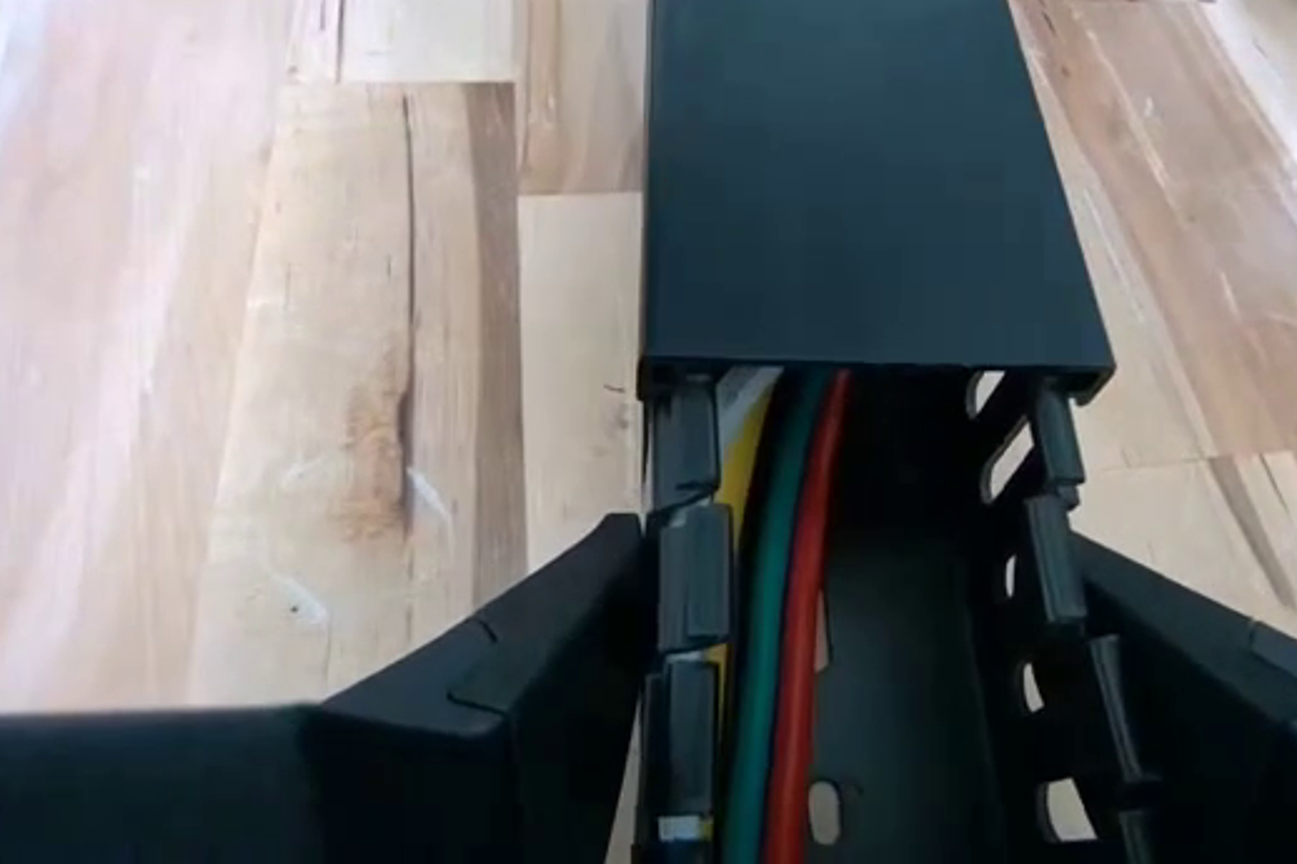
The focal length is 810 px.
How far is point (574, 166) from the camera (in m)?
0.156
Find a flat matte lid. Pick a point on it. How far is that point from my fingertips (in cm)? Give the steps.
Where the fingertips would meet: at (845, 564), depth ≈ 11.0 cm
Flat matte lid: at (865, 164), depth ≈ 9.6 cm
Forward = object depth − fingertip depth = 9.6 − 11.0 = -1.4 cm
Right of the fingertips ≈ 0.1 cm
Down from the fingertips ≈ -5.0 cm
Distance = √(forward² + right² + down²) = √((-1.4)² + 0.1² + (-5.0)²) = 5.2 cm
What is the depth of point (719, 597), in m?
0.078
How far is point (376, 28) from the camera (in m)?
0.168
